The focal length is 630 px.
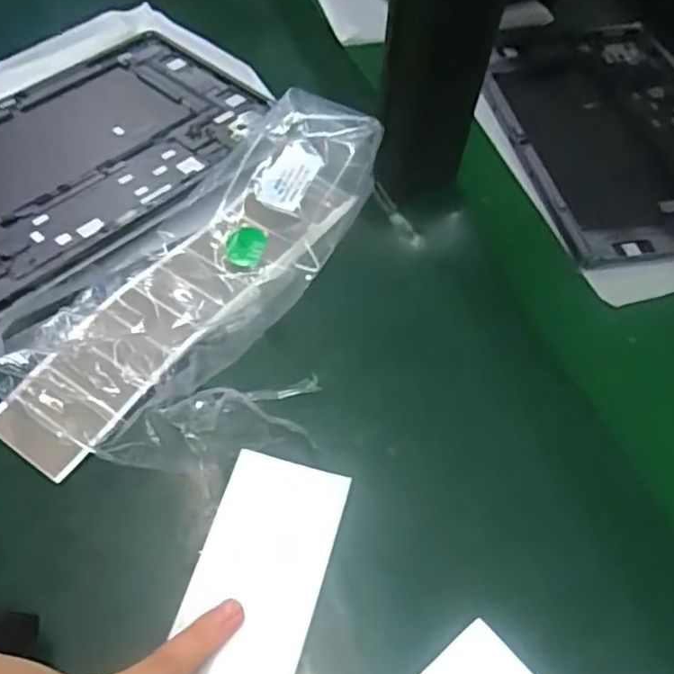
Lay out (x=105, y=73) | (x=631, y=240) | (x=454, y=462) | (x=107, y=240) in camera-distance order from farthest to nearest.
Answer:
(x=105, y=73)
(x=631, y=240)
(x=107, y=240)
(x=454, y=462)

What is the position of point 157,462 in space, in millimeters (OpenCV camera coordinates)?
(-84, 59, 291)

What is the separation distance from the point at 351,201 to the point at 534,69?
0.765ft

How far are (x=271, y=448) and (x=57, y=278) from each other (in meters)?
0.157

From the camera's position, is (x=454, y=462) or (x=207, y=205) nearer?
(x=454, y=462)

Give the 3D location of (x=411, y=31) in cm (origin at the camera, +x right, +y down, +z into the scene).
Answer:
(3.6, -14.9, 33.1)

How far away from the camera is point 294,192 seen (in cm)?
37.2

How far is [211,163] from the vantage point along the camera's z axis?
0.405m

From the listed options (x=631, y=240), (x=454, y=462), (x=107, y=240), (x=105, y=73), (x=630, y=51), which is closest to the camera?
(x=454, y=462)

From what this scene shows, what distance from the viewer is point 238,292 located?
0.349 metres

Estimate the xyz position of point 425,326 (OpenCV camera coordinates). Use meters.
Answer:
(0.048, -0.005, 0.350)

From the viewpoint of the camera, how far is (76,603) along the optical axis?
0.831ft

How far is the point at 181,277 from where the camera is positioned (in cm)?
35.8

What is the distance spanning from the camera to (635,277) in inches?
15.56

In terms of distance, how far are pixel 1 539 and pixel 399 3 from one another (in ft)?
1.011

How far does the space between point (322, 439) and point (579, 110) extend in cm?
34.2

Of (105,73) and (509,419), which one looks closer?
(509,419)

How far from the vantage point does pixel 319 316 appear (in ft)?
1.215

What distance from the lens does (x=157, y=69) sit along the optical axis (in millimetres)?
484

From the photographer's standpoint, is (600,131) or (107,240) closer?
(107,240)

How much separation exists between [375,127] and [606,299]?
0.168m

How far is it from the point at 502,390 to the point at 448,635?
5.13 inches

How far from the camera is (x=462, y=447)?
31.4 cm
